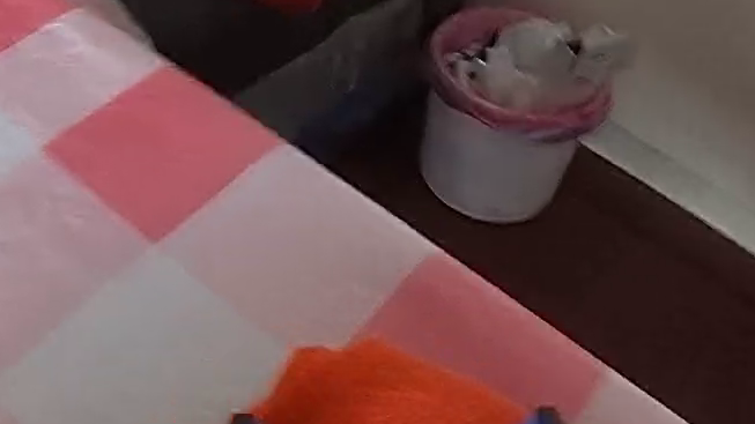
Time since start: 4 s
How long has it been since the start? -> It has been 4 seconds since the start.
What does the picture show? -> A table with a red and white checked covering has a fuzzy orange item on it, and a white bin with a pink liner stands on the dark floor beyond.
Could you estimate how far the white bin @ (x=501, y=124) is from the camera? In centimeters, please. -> 81.2
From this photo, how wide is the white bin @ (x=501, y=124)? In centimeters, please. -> 21.0
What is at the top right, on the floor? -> A full trash bin
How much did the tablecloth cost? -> I can't tell its price from the photo.
